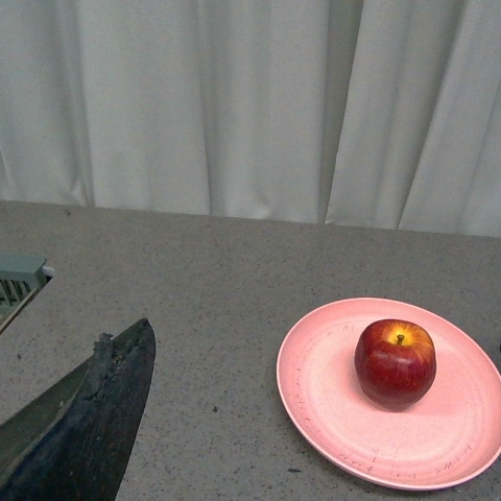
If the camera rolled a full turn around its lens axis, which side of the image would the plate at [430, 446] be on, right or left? Right
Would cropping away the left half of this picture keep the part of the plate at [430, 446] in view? Yes
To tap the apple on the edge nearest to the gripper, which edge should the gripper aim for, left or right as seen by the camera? Left
